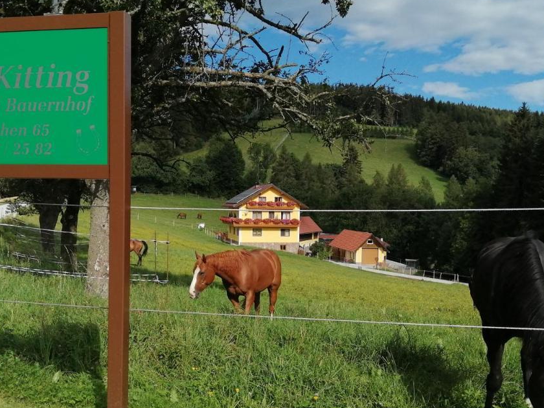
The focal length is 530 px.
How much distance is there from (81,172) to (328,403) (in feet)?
12.0

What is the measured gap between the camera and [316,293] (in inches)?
578

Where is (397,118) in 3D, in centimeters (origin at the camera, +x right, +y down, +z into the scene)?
(312, -210, 1329)

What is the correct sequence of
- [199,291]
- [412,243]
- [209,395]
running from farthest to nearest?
[412,243], [199,291], [209,395]

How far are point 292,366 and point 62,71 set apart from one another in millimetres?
4188

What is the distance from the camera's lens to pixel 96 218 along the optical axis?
10.6 meters

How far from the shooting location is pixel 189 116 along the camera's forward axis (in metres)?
15.8

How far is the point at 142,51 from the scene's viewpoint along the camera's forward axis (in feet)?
40.3

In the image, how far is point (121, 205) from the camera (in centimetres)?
446

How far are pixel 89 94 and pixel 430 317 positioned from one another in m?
8.35

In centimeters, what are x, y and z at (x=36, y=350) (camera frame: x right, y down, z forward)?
(-315, 196, 698)

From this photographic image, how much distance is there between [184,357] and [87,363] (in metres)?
1.29

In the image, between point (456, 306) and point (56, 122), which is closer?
point (56, 122)

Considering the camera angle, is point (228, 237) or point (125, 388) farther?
point (228, 237)

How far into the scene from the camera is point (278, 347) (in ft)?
22.7

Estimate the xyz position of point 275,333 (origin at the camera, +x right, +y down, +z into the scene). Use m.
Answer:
(0.05, 1.83, 7.36)

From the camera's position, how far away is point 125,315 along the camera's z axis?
458 centimetres

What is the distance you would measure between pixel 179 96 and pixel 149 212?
50.6 ft

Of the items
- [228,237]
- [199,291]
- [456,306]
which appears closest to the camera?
[199,291]

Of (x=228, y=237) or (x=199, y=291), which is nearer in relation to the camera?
(x=199, y=291)

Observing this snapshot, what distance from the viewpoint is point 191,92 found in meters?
12.6

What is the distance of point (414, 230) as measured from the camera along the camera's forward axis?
33023 millimetres

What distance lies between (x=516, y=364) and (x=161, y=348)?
469cm
